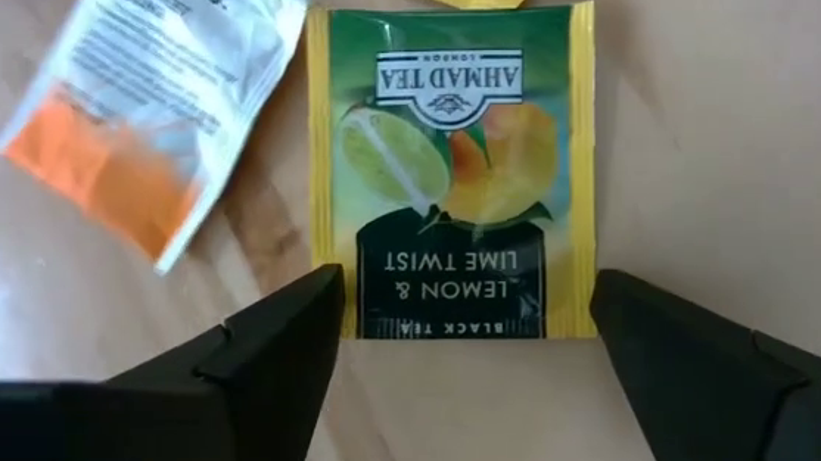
The left-right offset of the green-and-yellow tea sachet at pixel (451, 92) with respect to the end effector is 0.8 cm left.
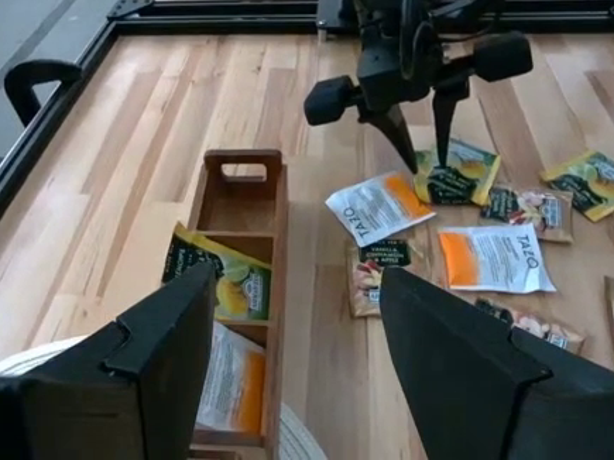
The left-right offset of the wooden box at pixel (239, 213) with respect to the end effector is 3.6 cm left.
